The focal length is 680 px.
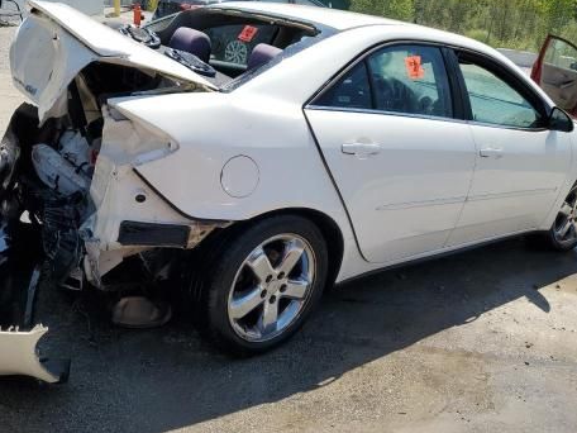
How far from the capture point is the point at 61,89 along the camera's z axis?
9.36 ft

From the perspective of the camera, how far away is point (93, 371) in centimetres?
313

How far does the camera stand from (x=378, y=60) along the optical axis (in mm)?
3558

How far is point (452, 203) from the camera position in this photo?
3.97 m

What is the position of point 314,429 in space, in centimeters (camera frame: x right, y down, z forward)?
(11, 91, 297)

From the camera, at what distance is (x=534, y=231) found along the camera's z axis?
5.00m

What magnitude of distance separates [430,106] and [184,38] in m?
1.51

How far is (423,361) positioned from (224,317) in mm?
1171

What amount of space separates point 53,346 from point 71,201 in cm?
70

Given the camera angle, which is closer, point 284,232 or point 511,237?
point 284,232

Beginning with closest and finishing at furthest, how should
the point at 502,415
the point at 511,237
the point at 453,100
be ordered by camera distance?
the point at 502,415 → the point at 453,100 → the point at 511,237

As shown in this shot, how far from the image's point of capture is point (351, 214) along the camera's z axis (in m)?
3.40

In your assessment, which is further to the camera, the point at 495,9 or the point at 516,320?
the point at 495,9

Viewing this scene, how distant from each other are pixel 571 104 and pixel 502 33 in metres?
16.9

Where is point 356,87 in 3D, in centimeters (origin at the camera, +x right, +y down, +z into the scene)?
(34, -65, 343)

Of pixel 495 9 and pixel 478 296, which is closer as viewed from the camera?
pixel 478 296

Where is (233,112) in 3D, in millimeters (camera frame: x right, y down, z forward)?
(-238, -451, 2929)

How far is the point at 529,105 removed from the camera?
4.53 meters

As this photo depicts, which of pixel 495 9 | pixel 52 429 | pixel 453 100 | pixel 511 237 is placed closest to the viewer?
pixel 52 429

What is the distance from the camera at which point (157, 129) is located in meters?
2.71

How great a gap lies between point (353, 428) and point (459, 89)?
6.76 feet

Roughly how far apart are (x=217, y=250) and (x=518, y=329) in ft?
6.94

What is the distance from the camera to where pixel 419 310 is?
420 cm
